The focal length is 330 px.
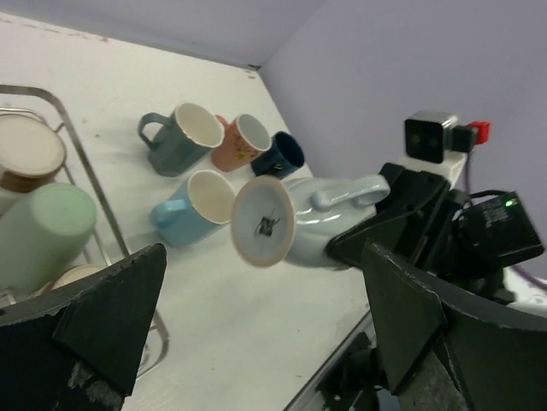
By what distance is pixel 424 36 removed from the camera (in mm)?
742

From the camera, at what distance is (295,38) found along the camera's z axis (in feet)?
3.025

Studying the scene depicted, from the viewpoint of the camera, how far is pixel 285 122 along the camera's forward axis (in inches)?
38.79

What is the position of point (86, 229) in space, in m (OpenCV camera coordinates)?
(-0.170, 0.018, 0.293)

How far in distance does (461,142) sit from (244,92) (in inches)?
25.68

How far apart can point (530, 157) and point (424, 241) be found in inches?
21.96

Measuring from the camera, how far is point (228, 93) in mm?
791

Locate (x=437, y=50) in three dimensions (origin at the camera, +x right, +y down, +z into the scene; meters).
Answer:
(0.351, -0.349, 0.732)

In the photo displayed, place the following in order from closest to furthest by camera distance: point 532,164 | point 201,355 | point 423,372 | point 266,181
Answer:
point 423,372, point 266,181, point 201,355, point 532,164

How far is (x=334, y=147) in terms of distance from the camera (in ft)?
2.987

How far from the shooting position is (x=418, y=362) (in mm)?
94

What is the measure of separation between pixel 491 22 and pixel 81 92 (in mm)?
777

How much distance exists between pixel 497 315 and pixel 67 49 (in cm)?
65.9

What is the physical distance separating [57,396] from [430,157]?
316mm

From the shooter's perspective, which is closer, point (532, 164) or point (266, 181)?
point (266, 181)

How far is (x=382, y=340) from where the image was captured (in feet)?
0.399

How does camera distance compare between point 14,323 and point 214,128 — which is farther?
point 214,128

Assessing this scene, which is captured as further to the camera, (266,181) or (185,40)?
(185,40)

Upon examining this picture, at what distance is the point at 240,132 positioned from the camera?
1.888 feet

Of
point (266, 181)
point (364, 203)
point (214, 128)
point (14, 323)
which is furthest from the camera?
point (214, 128)

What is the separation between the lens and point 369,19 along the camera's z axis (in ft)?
2.633

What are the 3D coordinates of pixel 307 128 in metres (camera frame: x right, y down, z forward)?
(0.081, -0.225, 0.948)

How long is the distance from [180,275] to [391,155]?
59.1 centimetres
